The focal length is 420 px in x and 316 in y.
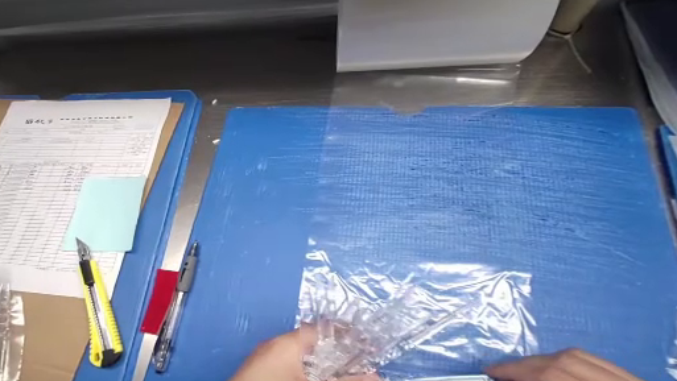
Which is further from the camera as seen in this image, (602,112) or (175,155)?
(602,112)

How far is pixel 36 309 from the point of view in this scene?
0.308 m

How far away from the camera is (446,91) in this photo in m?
0.446

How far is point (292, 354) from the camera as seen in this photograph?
244 mm

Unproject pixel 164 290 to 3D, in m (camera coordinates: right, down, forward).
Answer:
(-0.147, 0.116, 0.333)

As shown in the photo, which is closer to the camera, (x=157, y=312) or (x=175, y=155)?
(x=157, y=312)

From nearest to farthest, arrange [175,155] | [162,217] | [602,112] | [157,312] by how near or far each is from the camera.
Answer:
[157,312] < [162,217] < [175,155] < [602,112]

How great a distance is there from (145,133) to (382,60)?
25.1cm

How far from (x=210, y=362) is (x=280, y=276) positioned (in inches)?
4.11

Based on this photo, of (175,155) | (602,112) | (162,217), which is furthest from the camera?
(602,112)

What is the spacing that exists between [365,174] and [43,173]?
0.337 metres

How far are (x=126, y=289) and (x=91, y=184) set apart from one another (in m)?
0.152

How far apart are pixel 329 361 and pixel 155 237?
0.207 m

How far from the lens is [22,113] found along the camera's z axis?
429mm

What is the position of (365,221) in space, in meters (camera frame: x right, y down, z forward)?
(0.021, 0.035, 0.377)

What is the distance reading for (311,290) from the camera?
13.29 inches

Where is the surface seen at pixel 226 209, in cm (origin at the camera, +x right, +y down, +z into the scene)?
(-10.2, 2.3, 37.7)

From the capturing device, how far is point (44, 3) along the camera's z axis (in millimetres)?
476

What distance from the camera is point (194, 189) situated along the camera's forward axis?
39.0 cm

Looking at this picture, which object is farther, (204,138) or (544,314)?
(204,138)

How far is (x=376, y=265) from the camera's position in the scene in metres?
0.355

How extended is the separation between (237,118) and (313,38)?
0.627ft

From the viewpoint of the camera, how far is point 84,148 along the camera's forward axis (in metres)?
0.404
